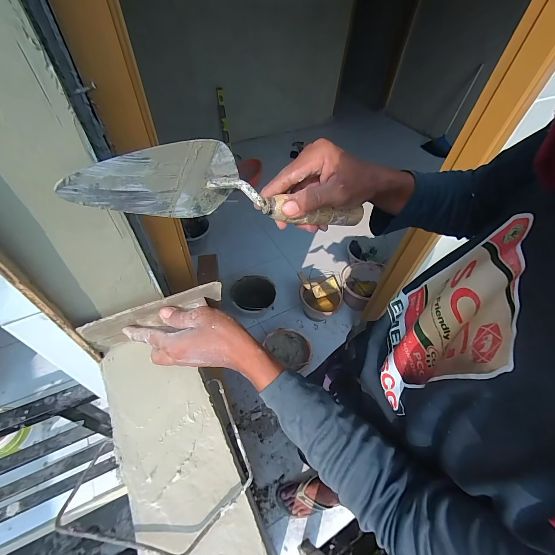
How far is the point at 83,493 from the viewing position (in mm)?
1179

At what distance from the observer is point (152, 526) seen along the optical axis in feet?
0.93

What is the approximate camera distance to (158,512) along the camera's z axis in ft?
0.95

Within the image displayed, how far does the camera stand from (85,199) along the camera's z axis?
0.23 metres

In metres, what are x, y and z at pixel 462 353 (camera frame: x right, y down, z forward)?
(0.151, 0.061, 0.225)

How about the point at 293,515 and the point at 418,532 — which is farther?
the point at 293,515

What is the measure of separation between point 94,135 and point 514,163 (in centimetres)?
45.9

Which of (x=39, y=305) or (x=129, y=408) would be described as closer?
(x=39, y=305)

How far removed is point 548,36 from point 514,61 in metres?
0.06

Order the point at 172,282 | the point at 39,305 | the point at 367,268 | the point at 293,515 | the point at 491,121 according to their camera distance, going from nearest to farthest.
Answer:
1. the point at 39,305
2. the point at 172,282
3. the point at 491,121
4. the point at 293,515
5. the point at 367,268

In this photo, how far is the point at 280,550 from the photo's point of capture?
1029 mm

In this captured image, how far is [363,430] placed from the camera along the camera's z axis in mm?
311

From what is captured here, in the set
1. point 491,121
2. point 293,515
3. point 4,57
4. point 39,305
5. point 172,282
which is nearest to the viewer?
point 4,57

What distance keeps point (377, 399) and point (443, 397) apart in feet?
0.58

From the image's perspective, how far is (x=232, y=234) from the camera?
193.6 cm

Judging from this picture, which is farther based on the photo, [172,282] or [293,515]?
[293,515]

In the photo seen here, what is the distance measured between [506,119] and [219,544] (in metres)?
0.94

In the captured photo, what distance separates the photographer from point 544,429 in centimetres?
15.6

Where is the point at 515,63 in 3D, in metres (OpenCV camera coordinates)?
(0.503, -0.452, 0.585)

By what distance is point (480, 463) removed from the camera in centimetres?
20.0

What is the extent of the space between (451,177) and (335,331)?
51.09 inches

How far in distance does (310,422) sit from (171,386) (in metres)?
0.19

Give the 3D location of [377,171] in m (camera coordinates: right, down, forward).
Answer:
(0.117, -0.124, 0.324)
